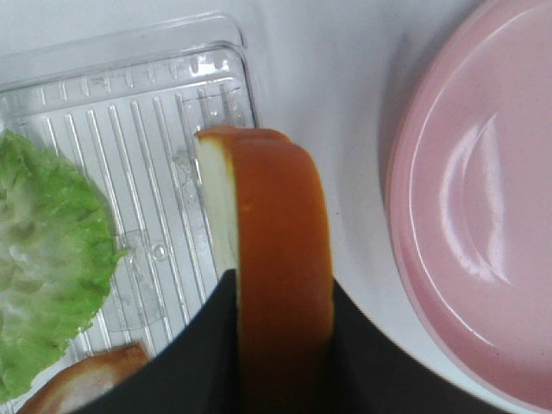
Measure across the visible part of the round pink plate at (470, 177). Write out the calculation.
Real size ≈ 15.8 cm
Edges: (469, 19), (469, 373)
Size in the image = 373 - 19 = 354 px
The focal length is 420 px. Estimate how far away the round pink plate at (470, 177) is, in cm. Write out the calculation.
Distance from the camera = focal length × real size / size in the image = 420 × 15.8 / 354 = 18.7 cm
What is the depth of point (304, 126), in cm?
21.0
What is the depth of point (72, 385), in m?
0.218
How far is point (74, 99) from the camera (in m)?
0.209
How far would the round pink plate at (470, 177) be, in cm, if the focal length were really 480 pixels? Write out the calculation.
Distance from the camera = focal length × real size / size in the image = 480 × 15.8 / 354 = 21.4 cm
